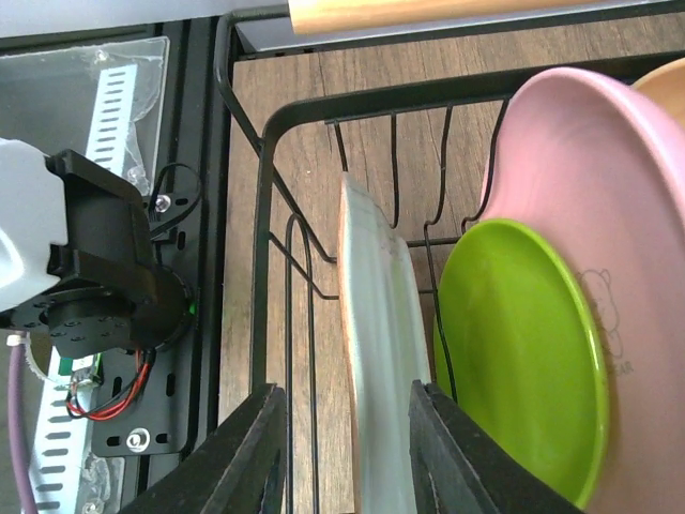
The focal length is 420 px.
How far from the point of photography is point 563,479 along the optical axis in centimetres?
16.9

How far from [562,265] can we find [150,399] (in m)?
0.270

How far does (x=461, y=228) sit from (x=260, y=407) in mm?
270

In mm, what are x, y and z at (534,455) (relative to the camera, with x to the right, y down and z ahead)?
(90, 92, 193)

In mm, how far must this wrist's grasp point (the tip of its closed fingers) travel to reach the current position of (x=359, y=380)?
9

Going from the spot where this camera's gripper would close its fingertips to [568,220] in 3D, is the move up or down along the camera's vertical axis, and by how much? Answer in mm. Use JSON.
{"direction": "up", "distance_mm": 50}

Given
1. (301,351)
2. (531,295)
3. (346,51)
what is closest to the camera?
(531,295)

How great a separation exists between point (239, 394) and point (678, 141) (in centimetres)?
27.8

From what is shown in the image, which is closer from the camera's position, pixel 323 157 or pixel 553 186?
pixel 553 186

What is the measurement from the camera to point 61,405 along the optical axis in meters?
0.302

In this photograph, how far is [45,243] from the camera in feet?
0.541

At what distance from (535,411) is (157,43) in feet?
1.501

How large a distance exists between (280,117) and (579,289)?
0.144 metres

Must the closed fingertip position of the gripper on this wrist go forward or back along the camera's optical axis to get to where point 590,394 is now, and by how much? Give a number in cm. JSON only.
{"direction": "forward", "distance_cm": 6.5}

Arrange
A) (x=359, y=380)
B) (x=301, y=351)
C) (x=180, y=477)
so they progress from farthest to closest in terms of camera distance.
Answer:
(x=301, y=351) > (x=359, y=380) > (x=180, y=477)

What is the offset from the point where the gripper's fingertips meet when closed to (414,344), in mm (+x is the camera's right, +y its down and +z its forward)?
(21, -7, 34)

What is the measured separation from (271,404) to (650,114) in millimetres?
117

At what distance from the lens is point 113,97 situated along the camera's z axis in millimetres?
400

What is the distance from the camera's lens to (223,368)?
0.303 meters

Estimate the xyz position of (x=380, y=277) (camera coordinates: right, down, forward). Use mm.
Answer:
(12, 6, 125)

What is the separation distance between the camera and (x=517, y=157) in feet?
0.660

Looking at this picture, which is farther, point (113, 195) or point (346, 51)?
point (346, 51)

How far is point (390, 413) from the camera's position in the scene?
10.7 centimetres

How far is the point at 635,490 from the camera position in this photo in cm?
13.9

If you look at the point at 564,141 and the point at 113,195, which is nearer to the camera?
the point at 564,141

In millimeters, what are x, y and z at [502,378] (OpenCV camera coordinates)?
(86, 65, 221)

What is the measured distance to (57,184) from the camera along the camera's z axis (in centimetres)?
17.8
